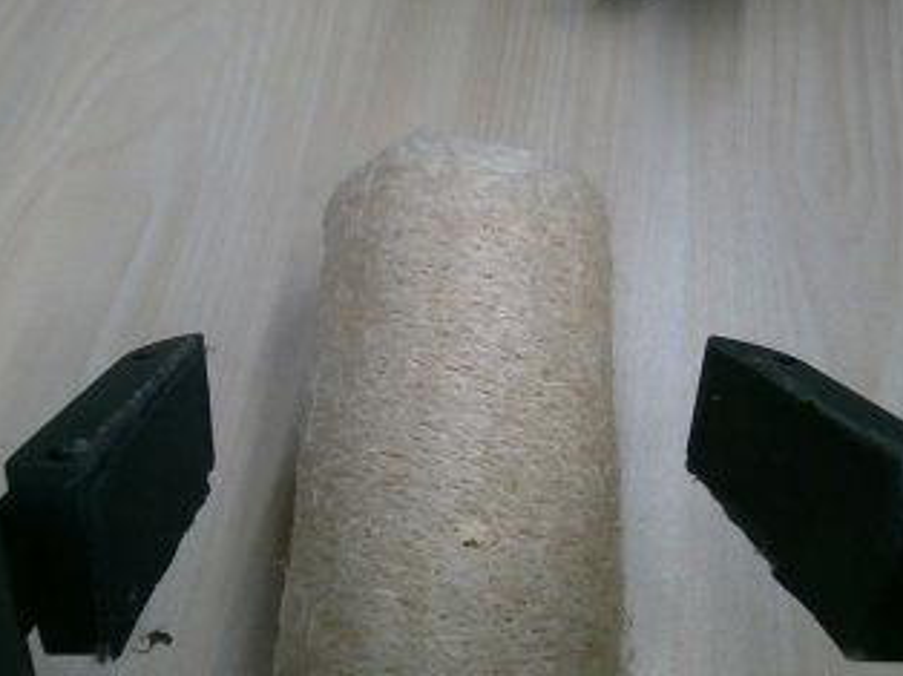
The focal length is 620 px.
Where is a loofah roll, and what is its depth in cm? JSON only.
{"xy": [452, 565], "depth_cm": 7.3}
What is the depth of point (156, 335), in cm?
13.4
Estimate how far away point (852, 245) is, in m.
0.14
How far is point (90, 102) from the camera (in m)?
0.16
